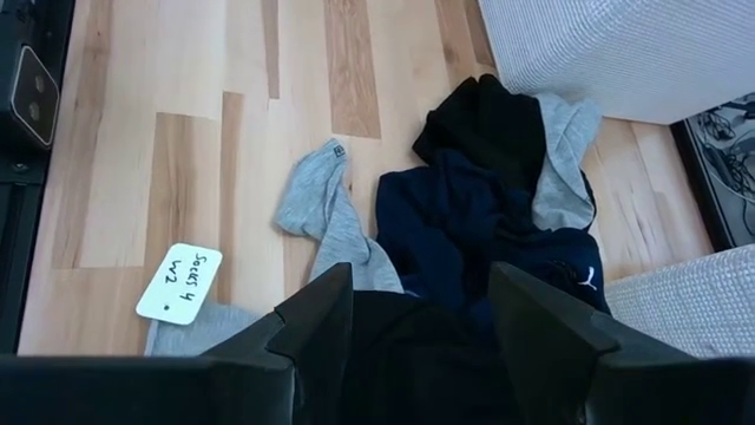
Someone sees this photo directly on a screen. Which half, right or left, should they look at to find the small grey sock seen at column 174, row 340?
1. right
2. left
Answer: 2
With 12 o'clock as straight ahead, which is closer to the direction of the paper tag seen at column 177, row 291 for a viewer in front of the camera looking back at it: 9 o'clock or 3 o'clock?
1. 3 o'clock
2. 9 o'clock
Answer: 1
